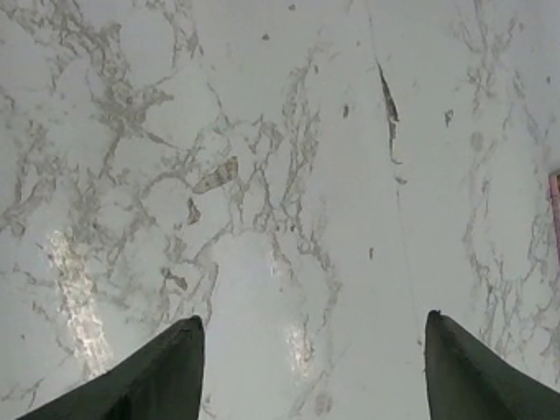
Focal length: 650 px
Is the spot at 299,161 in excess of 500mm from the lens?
No.
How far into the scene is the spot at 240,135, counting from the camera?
Its depth is about 303mm.
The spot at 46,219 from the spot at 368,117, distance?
About 179mm apart.
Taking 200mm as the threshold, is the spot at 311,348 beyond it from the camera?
Yes.
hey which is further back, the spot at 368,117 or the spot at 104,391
The spot at 368,117 lies farther out.
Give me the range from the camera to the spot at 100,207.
That's 264mm.
